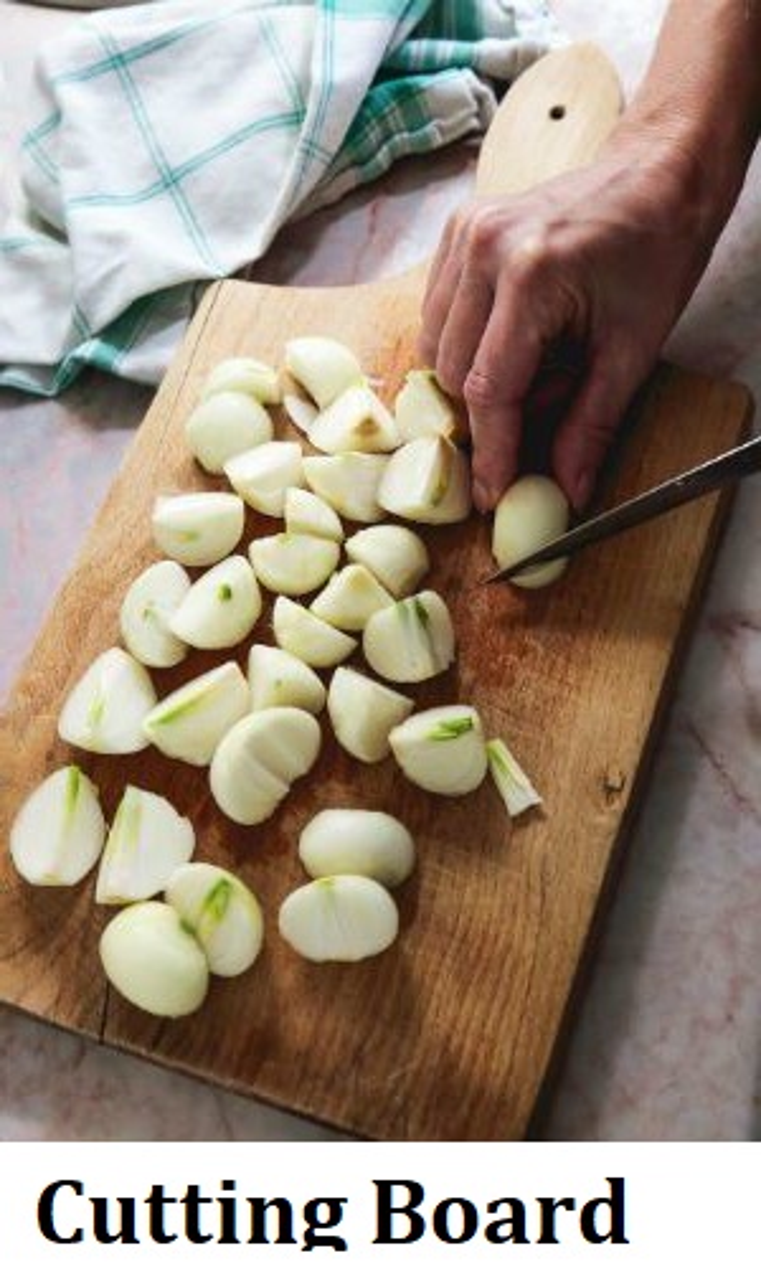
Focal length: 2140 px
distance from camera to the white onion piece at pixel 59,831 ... 0.731 m.
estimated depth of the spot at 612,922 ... 0.736 m.
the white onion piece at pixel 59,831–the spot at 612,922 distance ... 0.192 m.
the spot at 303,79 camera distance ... 0.882 m.
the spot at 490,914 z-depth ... 0.714 m.
